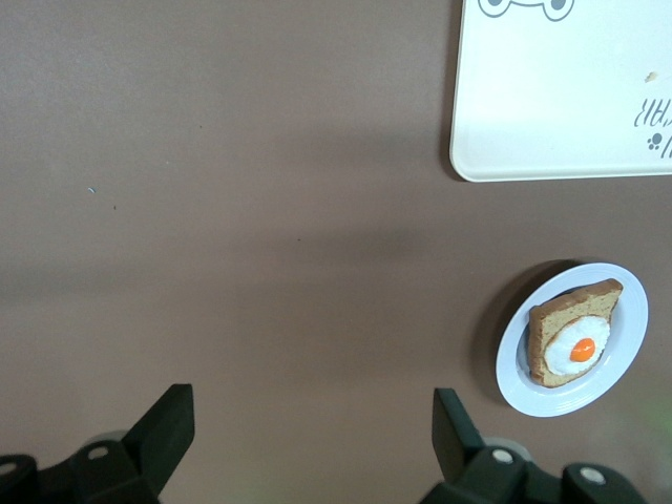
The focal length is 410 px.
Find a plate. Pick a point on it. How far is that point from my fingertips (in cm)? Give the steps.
Where the fingertips would meet: pixel (313, 410), depth: about 16.4 cm
Plate: pixel (532, 399), depth: about 52.7 cm
Forward = object depth - fingertip depth = 52.7 - 16.4 = 36.3 cm
Right of the fingertips: about 26.2 cm
Down from the fingertips: about 12.4 cm
Straight-line distance = sqrt(forward^2 + right^2 + down^2) = sqrt(36.3^2 + 26.2^2 + 12.4^2) = 46.5 cm
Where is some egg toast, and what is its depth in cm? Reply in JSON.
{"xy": [568, 315], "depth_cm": 47.3}
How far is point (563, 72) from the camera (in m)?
0.42
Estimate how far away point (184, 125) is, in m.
0.35
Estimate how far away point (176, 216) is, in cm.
37.9
